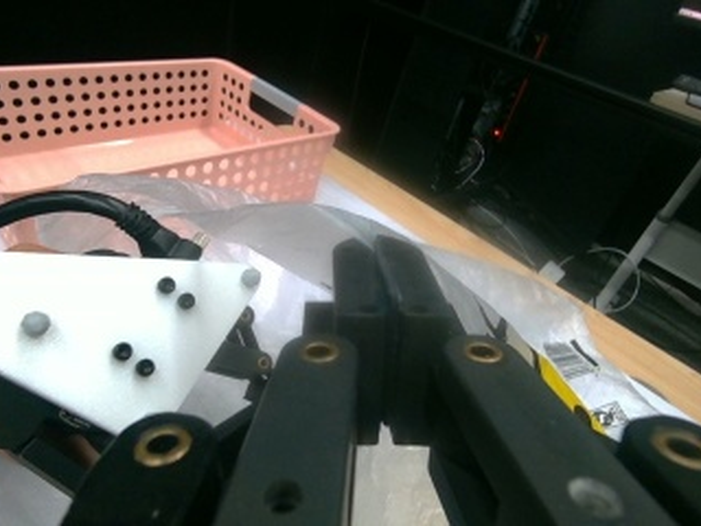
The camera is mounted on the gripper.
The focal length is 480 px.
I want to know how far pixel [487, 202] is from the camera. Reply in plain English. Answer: 201 centimeters from the camera.
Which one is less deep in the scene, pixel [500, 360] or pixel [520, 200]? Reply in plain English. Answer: Pixel [500, 360] is the nearer one.
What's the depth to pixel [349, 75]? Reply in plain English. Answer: I'd say 144 centimeters.
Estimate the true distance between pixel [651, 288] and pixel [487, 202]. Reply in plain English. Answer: Approximately 67 centimeters.
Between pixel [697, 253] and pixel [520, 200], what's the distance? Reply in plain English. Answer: 63 centimeters
